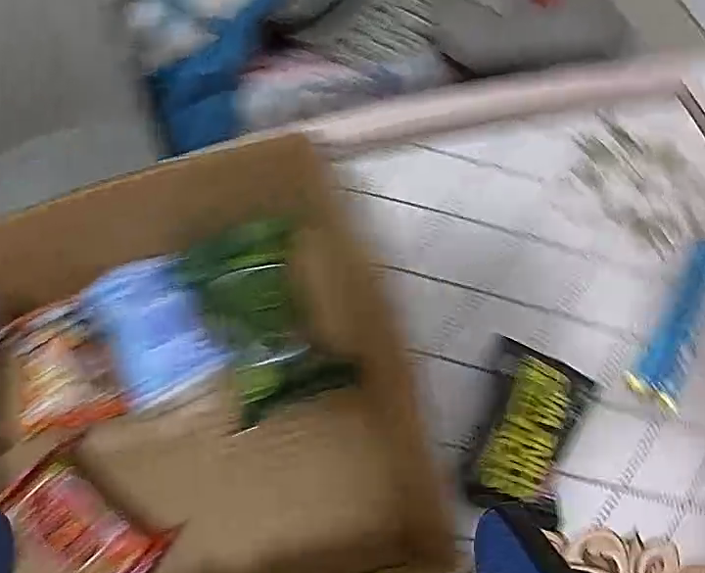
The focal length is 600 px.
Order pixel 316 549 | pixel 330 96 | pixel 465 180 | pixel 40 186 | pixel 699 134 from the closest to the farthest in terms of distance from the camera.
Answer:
pixel 316 549 → pixel 465 180 → pixel 699 134 → pixel 40 186 → pixel 330 96

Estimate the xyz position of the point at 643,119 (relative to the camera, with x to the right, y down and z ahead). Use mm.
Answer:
(294, -166, 533)

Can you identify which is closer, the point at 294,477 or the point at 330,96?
the point at 294,477

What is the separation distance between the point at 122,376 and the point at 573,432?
1.014 feet

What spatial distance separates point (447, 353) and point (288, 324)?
11.7 centimetres

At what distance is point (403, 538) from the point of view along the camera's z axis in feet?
1.161

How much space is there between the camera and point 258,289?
38.4 cm

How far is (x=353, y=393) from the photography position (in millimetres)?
387

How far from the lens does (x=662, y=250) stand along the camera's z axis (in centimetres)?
47.2

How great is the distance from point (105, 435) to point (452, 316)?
0.258 m

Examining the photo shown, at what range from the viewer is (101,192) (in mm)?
317

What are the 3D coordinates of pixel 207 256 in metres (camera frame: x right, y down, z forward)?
(-0.096, -0.021, 0.390)

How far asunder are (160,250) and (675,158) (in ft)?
1.563

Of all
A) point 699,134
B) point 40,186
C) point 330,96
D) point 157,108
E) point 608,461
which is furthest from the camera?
point 330,96

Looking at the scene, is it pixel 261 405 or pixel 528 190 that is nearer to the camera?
pixel 261 405

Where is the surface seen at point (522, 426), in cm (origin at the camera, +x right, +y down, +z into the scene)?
(11.7, 9.1, 38.6)

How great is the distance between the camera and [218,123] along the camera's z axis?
937mm

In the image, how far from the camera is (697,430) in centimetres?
41.0

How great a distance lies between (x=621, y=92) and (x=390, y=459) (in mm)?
433

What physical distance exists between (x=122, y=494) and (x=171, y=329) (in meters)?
0.116

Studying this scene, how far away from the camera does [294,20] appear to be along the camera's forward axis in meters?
0.903

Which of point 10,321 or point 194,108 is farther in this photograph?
point 194,108

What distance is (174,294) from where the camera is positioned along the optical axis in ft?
1.237
